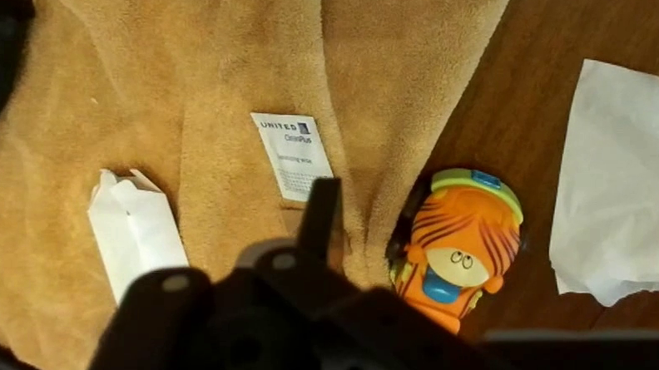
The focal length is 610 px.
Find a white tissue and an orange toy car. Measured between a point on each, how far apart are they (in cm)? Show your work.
White tissue: pixel (129, 212), depth ≈ 45.6 cm
Orange toy car: pixel (462, 248), depth ≈ 42.9 cm
Gap across the image ≈ 24.6 cm
Depth gap = 45.6 − 42.9 = 2.7 cm
Straight-line distance = √(gap across the image² + depth gap²) = √(24.6² + 2.7²) = 24.7 cm
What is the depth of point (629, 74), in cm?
41.6
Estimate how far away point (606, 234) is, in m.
0.469
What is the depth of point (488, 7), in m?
0.397
